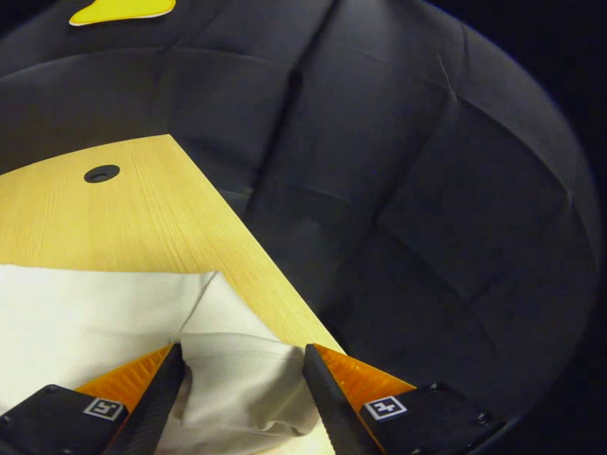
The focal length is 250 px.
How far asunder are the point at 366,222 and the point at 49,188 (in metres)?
0.60

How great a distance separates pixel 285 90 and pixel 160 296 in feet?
1.63

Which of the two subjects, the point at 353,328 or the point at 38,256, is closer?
the point at 38,256

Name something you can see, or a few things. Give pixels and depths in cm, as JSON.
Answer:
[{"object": "table", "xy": [117, 219], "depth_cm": 20.9}]

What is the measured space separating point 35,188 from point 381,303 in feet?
2.47

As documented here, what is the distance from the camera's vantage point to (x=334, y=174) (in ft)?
1.63

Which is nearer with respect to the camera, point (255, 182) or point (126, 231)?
point (126, 231)

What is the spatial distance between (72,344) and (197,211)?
8.23 inches

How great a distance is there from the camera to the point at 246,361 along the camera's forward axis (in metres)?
0.12

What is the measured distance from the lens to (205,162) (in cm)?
49.3

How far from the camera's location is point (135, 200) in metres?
0.24

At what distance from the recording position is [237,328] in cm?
15.3

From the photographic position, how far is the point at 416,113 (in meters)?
0.38

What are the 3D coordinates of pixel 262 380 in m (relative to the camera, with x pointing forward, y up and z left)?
(0.115, -0.102, 0.018)

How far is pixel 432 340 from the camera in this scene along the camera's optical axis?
463mm

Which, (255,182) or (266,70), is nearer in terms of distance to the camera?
(266,70)

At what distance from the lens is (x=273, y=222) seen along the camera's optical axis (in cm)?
59.9

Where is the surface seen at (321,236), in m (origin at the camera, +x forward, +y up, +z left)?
(0.580, -0.025, -0.044)
